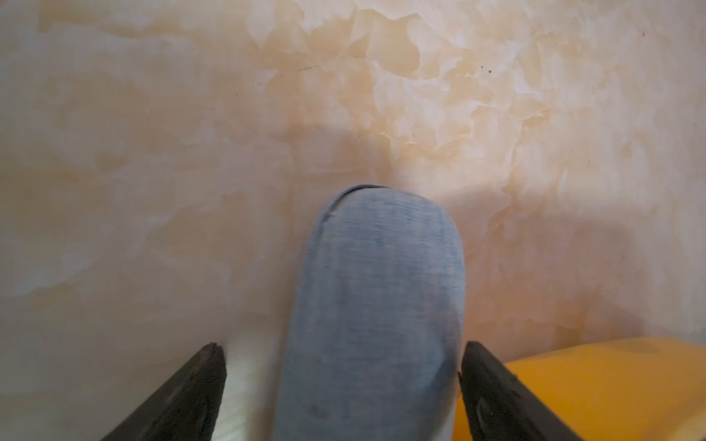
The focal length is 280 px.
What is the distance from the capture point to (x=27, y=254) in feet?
0.25

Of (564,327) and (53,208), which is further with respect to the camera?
(564,327)

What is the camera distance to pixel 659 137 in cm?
24.2

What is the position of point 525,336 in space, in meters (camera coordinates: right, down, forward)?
(0.096, 0.060, 0.168)

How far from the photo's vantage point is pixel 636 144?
0.23m

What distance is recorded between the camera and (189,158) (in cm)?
9.3

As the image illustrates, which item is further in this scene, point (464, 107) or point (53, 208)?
point (464, 107)

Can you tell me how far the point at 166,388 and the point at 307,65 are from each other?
11.1 centimetres

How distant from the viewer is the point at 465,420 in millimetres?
114

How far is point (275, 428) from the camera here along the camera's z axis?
3.69 inches

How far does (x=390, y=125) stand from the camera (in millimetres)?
129

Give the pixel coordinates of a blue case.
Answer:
(373, 318)

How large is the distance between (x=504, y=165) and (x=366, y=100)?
0.09 metres

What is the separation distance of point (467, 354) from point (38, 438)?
127mm

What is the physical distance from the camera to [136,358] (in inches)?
3.43

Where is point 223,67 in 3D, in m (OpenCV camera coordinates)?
(-0.047, -0.052, 0.097)

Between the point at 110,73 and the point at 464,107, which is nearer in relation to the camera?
the point at 110,73

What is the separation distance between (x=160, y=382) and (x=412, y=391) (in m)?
0.08
